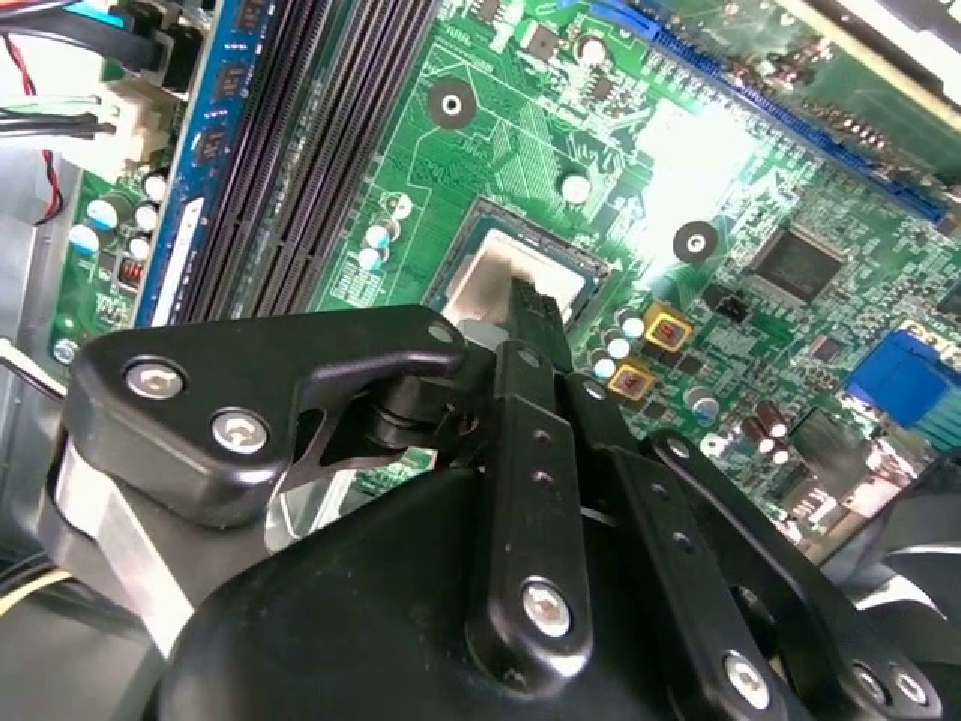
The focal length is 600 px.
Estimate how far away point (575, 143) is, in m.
0.153
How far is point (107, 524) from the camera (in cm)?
7.2
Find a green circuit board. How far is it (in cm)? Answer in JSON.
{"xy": [668, 153], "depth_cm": 15.3}
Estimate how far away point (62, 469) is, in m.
0.074
